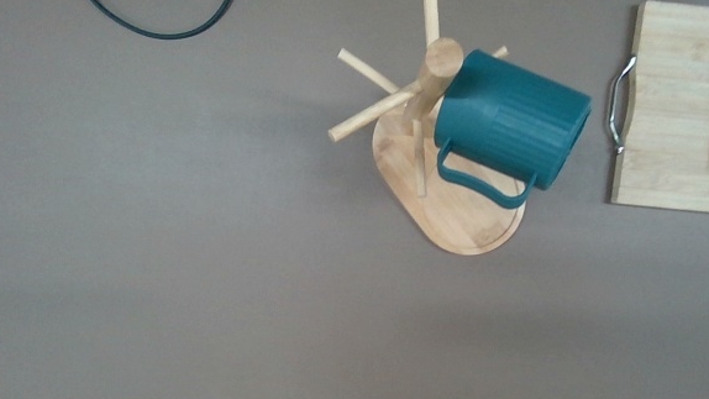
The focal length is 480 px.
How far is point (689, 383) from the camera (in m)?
0.64
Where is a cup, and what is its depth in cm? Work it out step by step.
Pixel: (509, 119)
Edges: (442, 103), (565, 160)
Size in the image = √((565 - 442)² + (160 - 103)²) = 136 px
Actual size ≈ 10.1 cm
Distance = focal length · actual size / size in the image = 480 · 10.1 / 136 = 35.6 cm
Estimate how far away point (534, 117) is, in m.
0.34
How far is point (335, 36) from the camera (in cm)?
57.3
